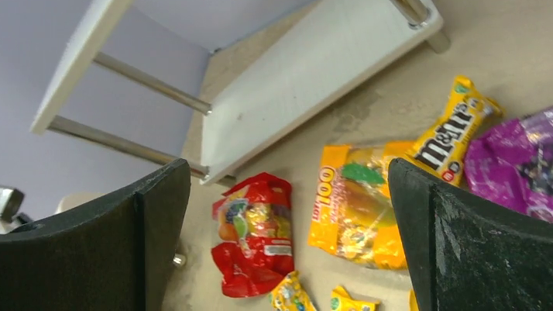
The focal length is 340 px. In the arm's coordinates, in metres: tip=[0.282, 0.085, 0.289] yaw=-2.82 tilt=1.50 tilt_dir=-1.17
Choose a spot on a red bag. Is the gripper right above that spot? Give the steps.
Red bag: at (251, 214)
Going straight down, the gripper lands at: (505, 257)
Offset right in the image: about -0.295 m
Offset up in the image: about 0.096 m
Image right, in the arm's axes = (cos(yaw), sin(yaw)) = (cos(-2.82), sin(-2.82)) = (-0.949, -0.316)
Image up, in the arm's axes = (-sin(yaw), cos(yaw)) = (0.316, -0.949)
Move = offset right * image right + offset up * image up = -0.295 * (-0.949, -0.316) + 0.096 * (0.316, -0.949) = (0.310, 0.002) m
Goal = tip + move = (0.282, 0.085) + (0.310, 0.002) = (0.592, 0.087) m
Length of the move = sqrt(0.310^2 + 0.002^2) = 0.310 m
Lined up (within 0.02 m)? 0.310 >= 0.02, so no
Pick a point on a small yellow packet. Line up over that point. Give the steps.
Small yellow packet: at (287, 297)
Going straight down, the gripper lands at: (505, 257)
Offset right in the image: about -0.261 m
Offset up in the image: about -0.014 m
Image right, in the arm's axes = (cos(yaw), sin(yaw)) = (cos(-2.82), sin(-2.82)) = (-0.949, -0.316)
Image up, in the arm's axes = (-sin(yaw), cos(yaw)) = (0.316, -0.949)
Move = offset right * image right + offset up * image up = -0.261 * (-0.949, -0.316) + (-0.014) * (0.316, -0.949) = (0.243, 0.096) m
Goal = tip + move = (0.282, 0.085) + (0.243, 0.096) = (0.525, 0.181) m
Length of the move = sqrt(0.243^2 + 0.096^2) = 0.261 m
Already lined up (within 0.02 m)? 0.261 >= 0.02, so no
